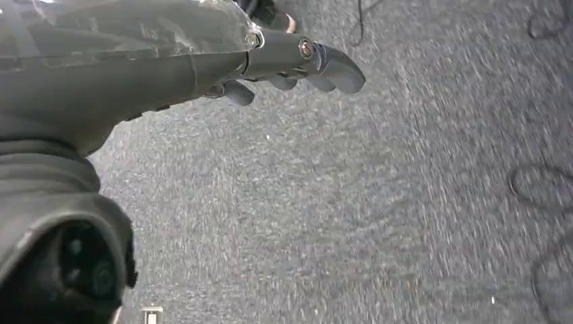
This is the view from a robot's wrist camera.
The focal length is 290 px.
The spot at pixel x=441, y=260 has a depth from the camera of 19 inches.
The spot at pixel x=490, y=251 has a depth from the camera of 18 inches.
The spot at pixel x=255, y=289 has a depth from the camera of 26 inches.
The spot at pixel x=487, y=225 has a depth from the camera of 18 inches.
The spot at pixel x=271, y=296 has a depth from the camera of 25 inches.
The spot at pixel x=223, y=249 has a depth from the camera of 29 inches.
